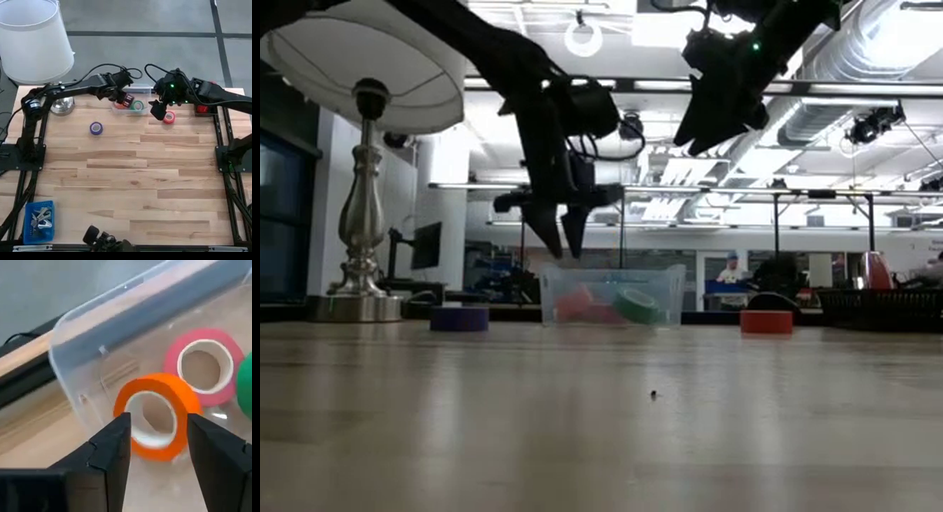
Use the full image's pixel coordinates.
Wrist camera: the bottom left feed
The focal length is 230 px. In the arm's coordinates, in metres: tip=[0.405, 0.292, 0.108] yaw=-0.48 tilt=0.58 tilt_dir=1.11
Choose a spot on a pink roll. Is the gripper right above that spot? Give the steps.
Pink roll: pixel (203, 364)
Where the gripper would land: (153, 433)
Gap right in the picture ~ 0.042 m
Gap up in the picture ~ 0.055 m
Picture right, in the arm's axes = (cos(yaw), sin(yaw)) = (cos(-0.48), sin(-0.48)) = (0.887, -0.462)
Picture up, in the arm's axes = (-sin(yaw), cos(yaw)) = (0.462, 0.887)
Move = gap right * picture right + gap up * picture up = 0.042 * (0.887, -0.462) + 0.055 * (0.462, 0.887) = (0.063, 0.029) m
Goal = tip + move = (0.405, 0.292) + (0.063, 0.029) = (0.468, 0.321) m
Distance to move = sqrt(0.063**2 + 0.029**2) = 0.069 m
Lined up (within 0.02 m)? 0.069 >= 0.02, so no
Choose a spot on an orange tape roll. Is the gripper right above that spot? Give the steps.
Orange tape roll: pixel (155, 410)
Where the gripper would land: (153, 433)
Gap right in the picture ~ 0.002 m
Gap up in the picture ~ 0.018 m
Picture right, in the arm's axes = (cos(yaw), sin(yaw)) = (cos(-0.48), sin(-0.48)) = (0.887, -0.462)
Picture up, in the arm's axes = (-sin(yaw), cos(yaw)) = (0.462, 0.887)
Move = gap right * picture right + gap up * picture up = 0.002 * (0.887, -0.462) + 0.018 * (0.462, 0.887) = (0.010, 0.015) m
Goal = tip + move = (0.405, 0.292) + (0.010, 0.015) = (0.415, 0.307) m
Distance to move = sqrt(0.010**2 + 0.015**2) = 0.018 m
Lined up (within 0.02 m)? 0.018 < 0.02, so yes
